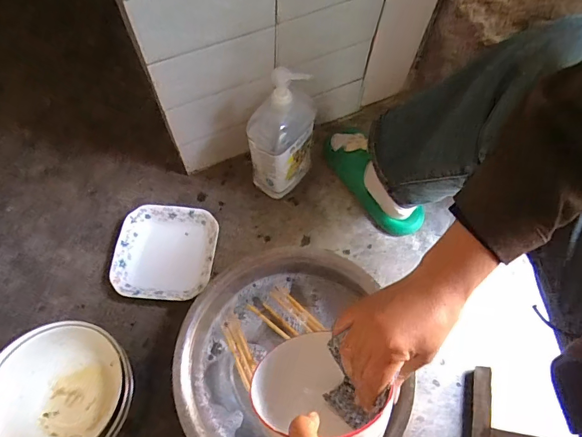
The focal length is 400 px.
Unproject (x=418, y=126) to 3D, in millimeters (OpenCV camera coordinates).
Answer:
(187, -135, 589)

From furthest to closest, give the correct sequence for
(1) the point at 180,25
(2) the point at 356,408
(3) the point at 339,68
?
(3) the point at 339,68 > (1) the point at 180,25 > (2) the point at 356,408

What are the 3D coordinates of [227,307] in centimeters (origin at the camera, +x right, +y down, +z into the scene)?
(-10.5, 14.8, 66.2)

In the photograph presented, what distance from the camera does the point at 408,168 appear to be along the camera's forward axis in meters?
0.634

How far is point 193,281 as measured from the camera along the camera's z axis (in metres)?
0.740

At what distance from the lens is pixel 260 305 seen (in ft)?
2.198

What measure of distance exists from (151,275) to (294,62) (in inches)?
18.26

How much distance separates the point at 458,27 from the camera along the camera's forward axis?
0.723 m

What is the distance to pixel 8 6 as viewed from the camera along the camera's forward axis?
1.008 metres

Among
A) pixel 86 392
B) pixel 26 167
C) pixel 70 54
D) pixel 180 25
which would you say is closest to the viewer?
pixel 180 25

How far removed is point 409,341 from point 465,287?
0.221 ft

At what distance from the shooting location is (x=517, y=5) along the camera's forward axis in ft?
1.979

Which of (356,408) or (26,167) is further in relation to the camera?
(26,167)

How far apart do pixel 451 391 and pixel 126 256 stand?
0.615m

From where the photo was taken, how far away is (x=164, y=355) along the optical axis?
68.7 centimetres

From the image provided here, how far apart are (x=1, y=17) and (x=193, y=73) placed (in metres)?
0.772

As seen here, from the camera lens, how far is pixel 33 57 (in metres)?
0.956

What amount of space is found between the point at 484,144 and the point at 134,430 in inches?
25.77

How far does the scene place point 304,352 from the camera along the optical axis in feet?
1.377

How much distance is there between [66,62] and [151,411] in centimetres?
79.7

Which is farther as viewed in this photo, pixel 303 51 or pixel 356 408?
pixel 303 51

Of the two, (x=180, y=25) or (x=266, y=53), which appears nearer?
(x=180, y=25)

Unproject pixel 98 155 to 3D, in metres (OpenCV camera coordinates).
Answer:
(-0.409, -0.134, 0.849)
